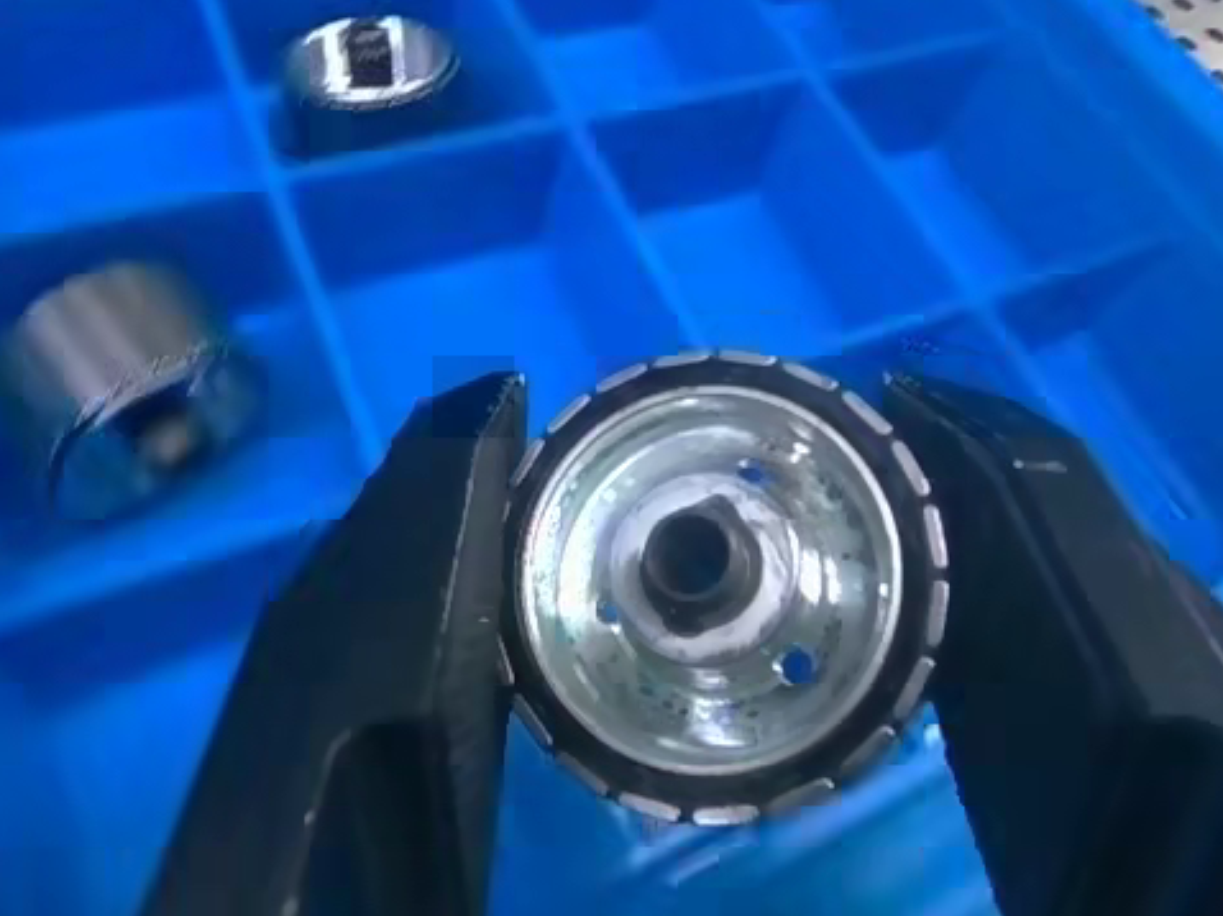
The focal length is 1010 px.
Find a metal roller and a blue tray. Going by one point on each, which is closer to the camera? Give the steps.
Metal roller: pixel (121, 385), depth ≈ 14.0 cm
Blue tray: pixel (809, 98), depth ≈ 19.2 cm
Depths: 14.0 < 19.2
Answer: metal roller
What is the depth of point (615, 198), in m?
0.167
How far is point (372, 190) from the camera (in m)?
0.168
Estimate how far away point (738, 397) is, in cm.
9.3
